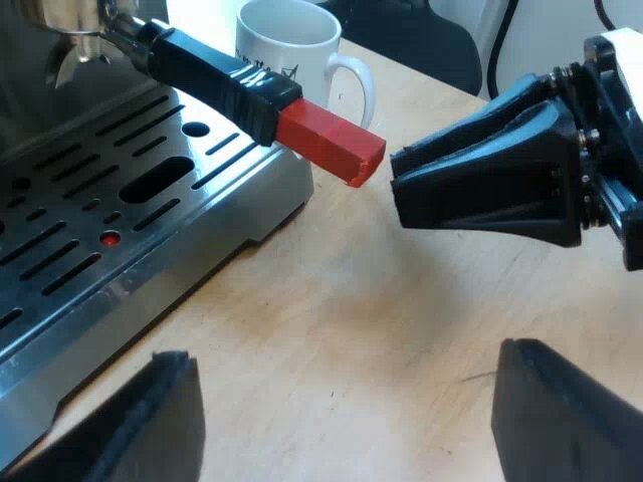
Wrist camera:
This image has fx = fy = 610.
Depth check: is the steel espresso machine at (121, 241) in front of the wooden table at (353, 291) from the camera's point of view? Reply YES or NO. YES
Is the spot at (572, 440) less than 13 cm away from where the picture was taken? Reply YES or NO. YES
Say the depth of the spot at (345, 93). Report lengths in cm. 59.8 cm.
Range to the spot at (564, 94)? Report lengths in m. 0.250 m or so.
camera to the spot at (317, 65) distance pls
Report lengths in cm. 46.5 cm.
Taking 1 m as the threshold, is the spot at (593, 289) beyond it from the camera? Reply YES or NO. NO
